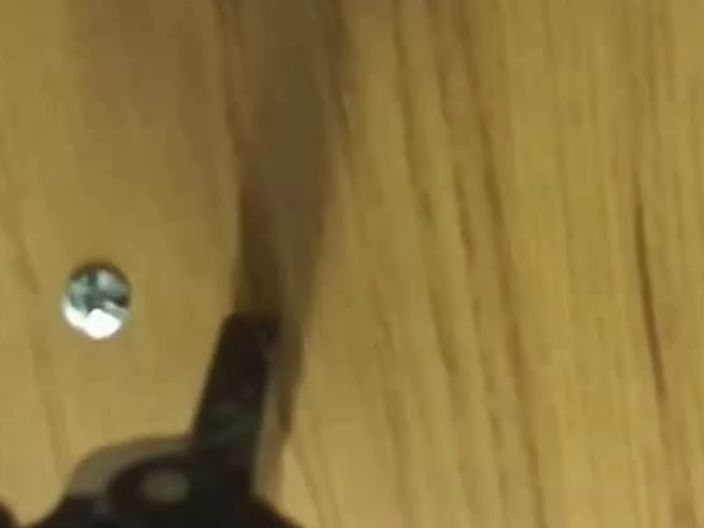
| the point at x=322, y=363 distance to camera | 6.2in |
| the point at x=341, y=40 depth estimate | 5.9in |
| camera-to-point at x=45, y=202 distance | 5.9in |
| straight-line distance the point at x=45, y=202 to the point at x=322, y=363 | 1.5in |
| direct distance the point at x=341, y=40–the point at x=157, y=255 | 1.3in |
